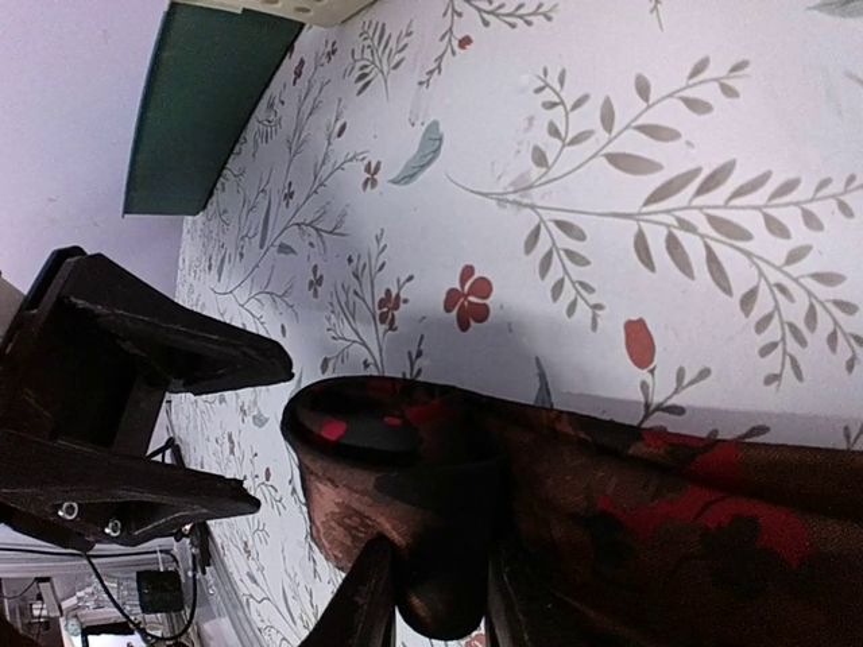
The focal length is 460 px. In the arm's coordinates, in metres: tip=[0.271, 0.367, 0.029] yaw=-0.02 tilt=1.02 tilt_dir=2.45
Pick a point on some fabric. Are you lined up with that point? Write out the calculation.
Fabric: at (672, 538)
Spot straight below the gripper: (440, 556)
Offset right in the image ≈ 0.049 m
Offset up in the image ≈ 0.012 m
Image right, in the arm's axes = (cos(yaw), sin(yaw)) = (cos(-0.02), sin(-0.02)) = (1.000, -0.020)
Image up, in the arm's axes = (-sin(yaw), cos(yaw)) = (0.020, 1.000)
Move = offset right × image right + offset up × image up = 0.049 × (1.000, -0.020) + 0.012 × (0.020, 1.000) = (0.049, 0.011) m
New position = tip + move = (0.271, 0.367) + (0.049, 0.011) = (0.320, 0.378) m
Distance to move = √(0.049² + 0.011²) = 0.050 m
Lined up (within 0.02 m)? 0.050 ≥ 0.02, so no
